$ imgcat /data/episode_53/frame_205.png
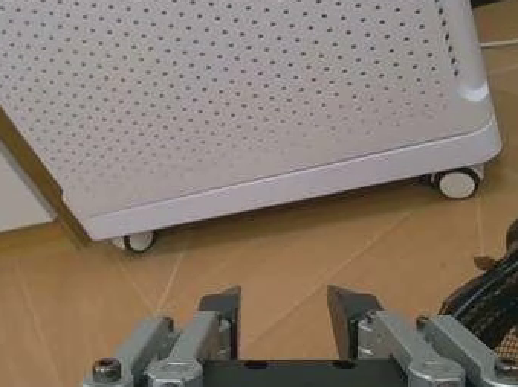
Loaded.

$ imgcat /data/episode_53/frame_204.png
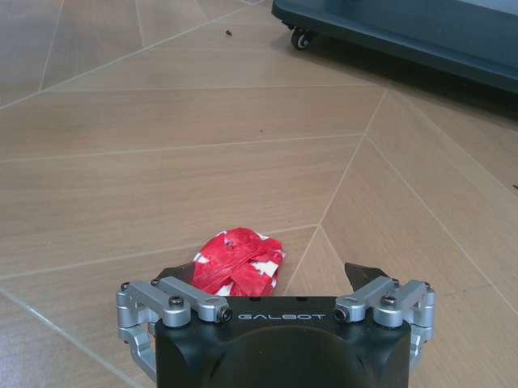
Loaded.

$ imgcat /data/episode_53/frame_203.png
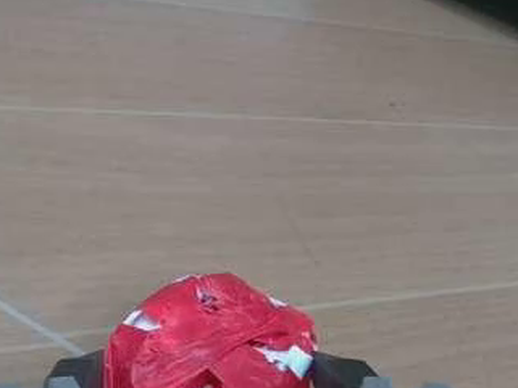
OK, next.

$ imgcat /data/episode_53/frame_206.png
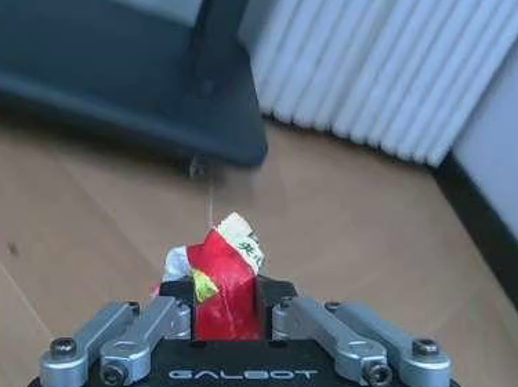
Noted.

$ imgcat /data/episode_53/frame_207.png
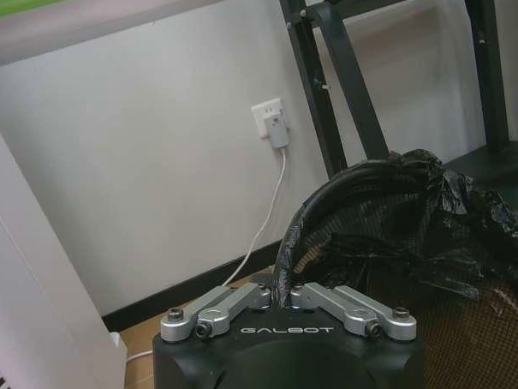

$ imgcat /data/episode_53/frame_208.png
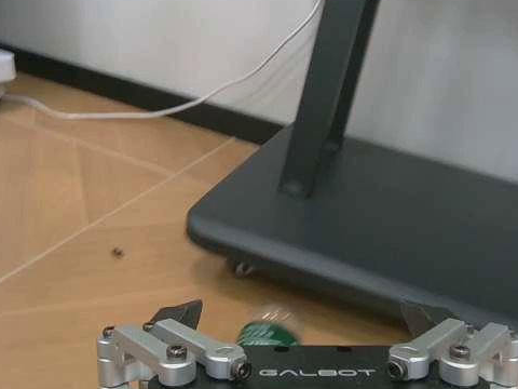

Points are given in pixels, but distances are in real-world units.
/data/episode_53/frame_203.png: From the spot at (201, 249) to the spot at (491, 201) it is twenty-two centimetres.
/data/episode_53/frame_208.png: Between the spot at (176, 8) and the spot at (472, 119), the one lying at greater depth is the spot at (176, 8).
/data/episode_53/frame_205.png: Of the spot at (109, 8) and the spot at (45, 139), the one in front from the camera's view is the spot at (109, 8).
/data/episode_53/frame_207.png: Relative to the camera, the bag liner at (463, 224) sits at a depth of twenty-six centimetres.
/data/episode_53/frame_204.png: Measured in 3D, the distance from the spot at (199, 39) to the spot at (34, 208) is forty-five centimetres.
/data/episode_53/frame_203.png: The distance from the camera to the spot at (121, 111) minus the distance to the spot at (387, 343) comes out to six centimetres.
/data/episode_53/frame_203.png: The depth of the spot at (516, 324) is thirty-three centimetres.
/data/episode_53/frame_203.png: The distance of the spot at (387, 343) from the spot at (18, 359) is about sixteen centimetres.
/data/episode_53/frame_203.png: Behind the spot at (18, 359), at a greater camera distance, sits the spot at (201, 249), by eight centimetres.
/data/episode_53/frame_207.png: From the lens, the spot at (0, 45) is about seventy-two centimetres away.
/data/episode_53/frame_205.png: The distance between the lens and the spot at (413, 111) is sixty-four centimetres.
